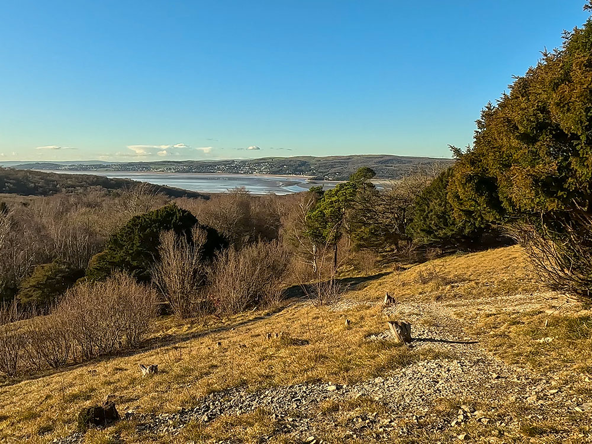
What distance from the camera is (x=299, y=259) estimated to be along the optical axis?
115ft

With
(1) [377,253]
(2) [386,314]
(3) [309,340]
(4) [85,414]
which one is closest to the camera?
(4) [85,414]

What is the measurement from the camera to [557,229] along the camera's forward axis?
9.52m

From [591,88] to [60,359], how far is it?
18579 millimetres

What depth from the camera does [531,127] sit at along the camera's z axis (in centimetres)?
800

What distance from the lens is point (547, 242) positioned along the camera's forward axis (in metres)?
8.99

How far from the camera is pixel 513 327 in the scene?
10266 mm

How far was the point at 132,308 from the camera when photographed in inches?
647

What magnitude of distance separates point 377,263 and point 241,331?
2179 cm

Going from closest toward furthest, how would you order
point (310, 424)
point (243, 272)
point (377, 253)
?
point (310, 424)
point (243, 272)
point (377, 253)

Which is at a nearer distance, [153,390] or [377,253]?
[153,390]

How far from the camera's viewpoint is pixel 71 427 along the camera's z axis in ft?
26.0

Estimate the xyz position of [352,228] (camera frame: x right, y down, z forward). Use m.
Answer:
(5.22, 0.63, 35.47)

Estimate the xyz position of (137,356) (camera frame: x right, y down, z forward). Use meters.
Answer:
(-6.10, 5.15, 14.77)

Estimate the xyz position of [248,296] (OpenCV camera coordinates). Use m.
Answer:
(-2.89, 4.54, 23.30)

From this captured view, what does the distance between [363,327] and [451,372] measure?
500cm

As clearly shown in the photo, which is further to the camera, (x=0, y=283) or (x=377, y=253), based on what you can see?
(x=377, y=253)

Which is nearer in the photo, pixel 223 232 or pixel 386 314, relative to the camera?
pixel 386 314

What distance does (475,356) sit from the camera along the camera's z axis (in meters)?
9.03

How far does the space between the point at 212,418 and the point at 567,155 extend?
873cm

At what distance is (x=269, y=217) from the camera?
56.2 m

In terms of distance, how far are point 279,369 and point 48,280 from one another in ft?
80.1

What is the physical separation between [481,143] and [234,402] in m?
9.11
